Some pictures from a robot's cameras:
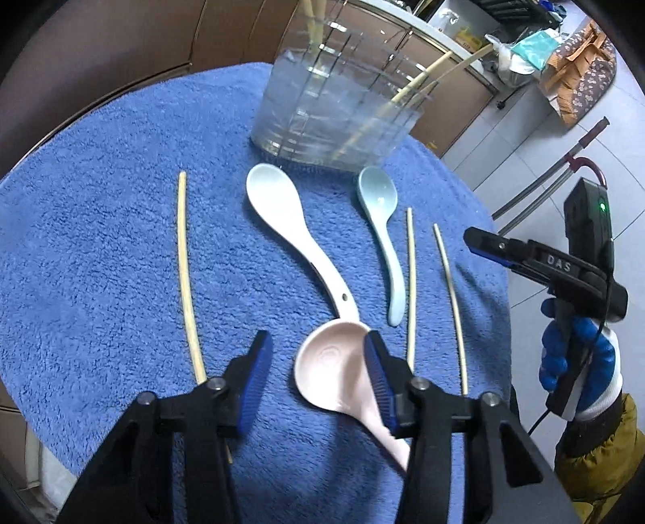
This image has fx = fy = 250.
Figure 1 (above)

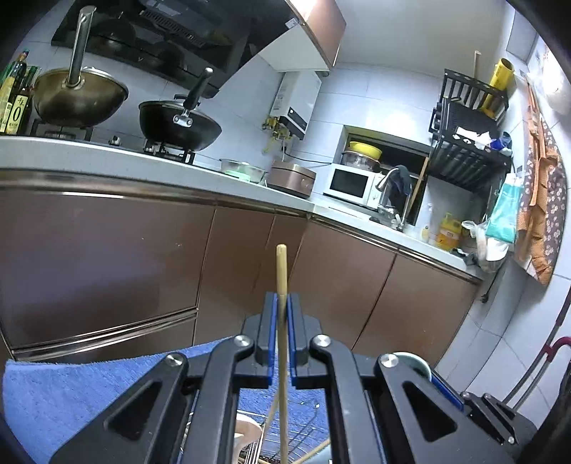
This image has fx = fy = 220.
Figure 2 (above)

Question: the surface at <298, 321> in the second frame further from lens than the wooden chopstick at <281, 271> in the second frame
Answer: No.

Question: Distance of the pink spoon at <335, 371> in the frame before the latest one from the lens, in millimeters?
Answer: 127 millimetres.

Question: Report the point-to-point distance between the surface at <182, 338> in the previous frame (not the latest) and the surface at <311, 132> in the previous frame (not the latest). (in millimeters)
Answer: 179 millimetres.

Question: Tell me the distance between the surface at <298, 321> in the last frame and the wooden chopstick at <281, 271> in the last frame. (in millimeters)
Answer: 41 millimetres.

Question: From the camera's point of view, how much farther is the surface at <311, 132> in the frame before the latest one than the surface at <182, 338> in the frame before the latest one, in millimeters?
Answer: 71 millimetres.

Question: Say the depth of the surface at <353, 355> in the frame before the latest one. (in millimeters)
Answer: 132 millimetres.

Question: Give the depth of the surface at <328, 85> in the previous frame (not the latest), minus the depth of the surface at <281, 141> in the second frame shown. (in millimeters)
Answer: -1425 millimetres.

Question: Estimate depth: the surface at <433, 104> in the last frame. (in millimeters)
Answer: 1126 millimetres.

